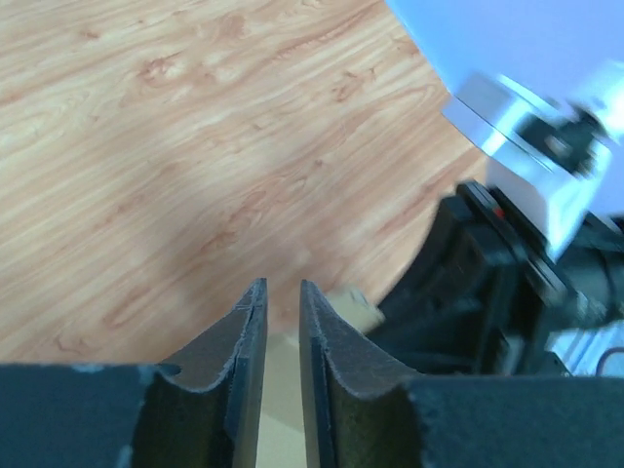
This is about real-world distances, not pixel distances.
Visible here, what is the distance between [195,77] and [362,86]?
0.720ft

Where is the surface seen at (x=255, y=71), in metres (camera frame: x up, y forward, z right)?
(0.191, 0.495, -0.067)

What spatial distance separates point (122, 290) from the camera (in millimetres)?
377

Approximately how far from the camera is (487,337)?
0.702 ft

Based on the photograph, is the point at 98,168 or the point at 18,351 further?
the point at 98,168

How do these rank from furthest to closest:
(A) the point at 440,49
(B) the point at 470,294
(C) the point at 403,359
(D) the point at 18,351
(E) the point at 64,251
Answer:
1. (A) the point at 440,49
2. (E) the point at 64,251
3. (D) the point at 18,351
4. (C) the point at 403,359
5. (B) the point at 470,294

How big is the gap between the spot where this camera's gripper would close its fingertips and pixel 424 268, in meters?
0.10

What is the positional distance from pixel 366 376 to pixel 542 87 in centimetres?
65.8

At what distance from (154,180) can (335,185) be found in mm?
207

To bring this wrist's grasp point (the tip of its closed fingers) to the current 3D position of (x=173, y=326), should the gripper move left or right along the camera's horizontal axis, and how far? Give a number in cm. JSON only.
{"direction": "left", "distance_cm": 12.1}

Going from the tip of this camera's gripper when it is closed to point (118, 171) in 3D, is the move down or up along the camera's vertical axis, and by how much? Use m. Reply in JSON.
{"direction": "up", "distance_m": 0.080}

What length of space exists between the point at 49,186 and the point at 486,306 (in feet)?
1.22

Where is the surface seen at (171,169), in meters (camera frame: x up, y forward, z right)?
(0.066, 0.424, -0.145)

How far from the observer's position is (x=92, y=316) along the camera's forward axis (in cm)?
36.2

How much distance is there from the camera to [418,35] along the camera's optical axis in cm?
68.2

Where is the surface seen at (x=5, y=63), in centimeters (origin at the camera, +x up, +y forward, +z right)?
(16.1, 37.8, -29.0)

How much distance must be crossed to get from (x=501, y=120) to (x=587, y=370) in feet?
1.95

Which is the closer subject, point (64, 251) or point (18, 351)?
point (18, 351)

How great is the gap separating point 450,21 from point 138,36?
449 millimetres

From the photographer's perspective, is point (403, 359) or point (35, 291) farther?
point (35, 291)

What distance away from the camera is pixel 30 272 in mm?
349

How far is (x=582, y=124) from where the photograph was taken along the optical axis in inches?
6.16

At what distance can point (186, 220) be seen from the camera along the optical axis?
419 millimetres

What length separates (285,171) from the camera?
0.48 m

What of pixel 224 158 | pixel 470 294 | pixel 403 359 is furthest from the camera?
pixel 224 158

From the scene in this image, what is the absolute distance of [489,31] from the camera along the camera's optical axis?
1.995 feet

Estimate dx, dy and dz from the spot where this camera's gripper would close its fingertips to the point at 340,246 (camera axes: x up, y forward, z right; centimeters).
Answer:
(0.5, 33.9, 4.3)
